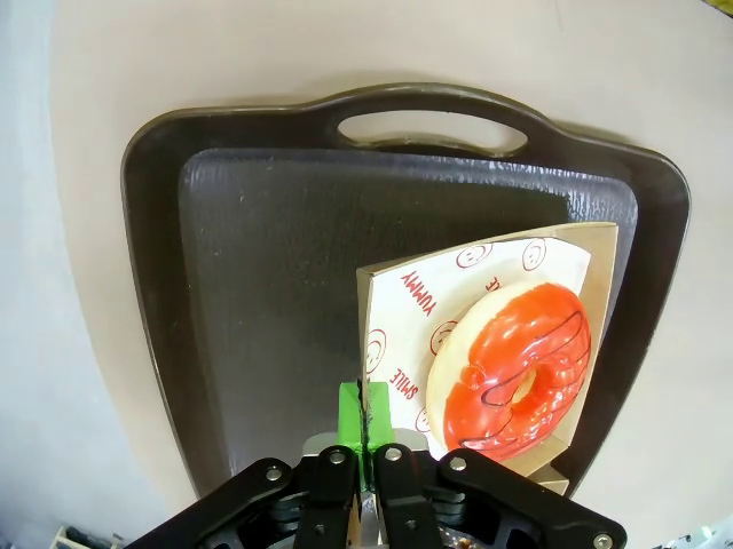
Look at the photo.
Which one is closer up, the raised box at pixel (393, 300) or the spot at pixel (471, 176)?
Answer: the raised box at pixel (393, 300)
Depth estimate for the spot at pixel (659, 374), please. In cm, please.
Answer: 24.7 cm
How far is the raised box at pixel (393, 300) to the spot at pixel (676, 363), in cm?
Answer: 25.3 cm
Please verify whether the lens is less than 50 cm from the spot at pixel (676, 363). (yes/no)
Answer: yes
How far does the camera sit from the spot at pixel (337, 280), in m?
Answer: 0.214 m
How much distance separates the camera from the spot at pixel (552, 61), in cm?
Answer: 16.9 cm
